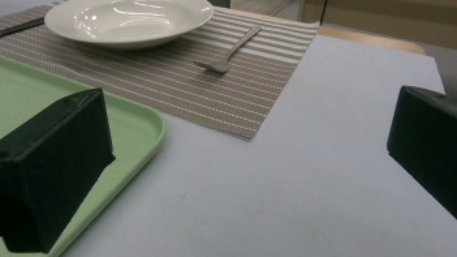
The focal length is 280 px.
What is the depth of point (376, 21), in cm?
140.1
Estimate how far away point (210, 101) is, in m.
0.273
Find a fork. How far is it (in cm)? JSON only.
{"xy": [218, 67], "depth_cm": 32.3}
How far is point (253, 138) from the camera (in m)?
0.233
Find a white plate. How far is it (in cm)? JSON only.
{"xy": [130, 18], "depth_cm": 42.4}
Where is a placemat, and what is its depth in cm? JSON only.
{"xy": [152, 76], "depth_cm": 30.7}
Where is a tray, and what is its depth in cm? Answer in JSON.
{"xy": [4, 90], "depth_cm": 27.0}
